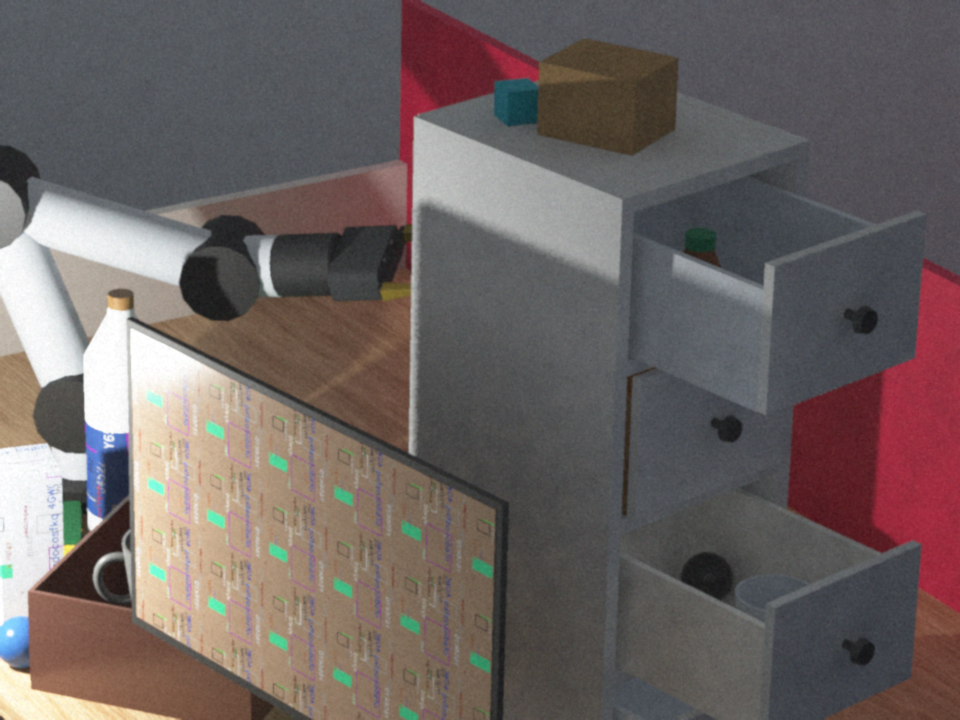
The picture puts the cube near (516, 101) at a depth of 3.49 m.
The distance between the lens and the ball near (15, 642) is 3.87 m.
In camera coordinates, the box near (607, 96) has a depth of 3.42 m.
Point (827, 244) has a depth from the camera of 3.28 m.
From the lens, point (549, 529) is about 3.53 m away.
The distance of the box near (607, 96) from the cube near (516, 101) is about 0.11 m.
Point (148, 109) is at a depth of 7.06 m.
Seen from the camera, point (435, 149) lies at a depth of 3.51 m.
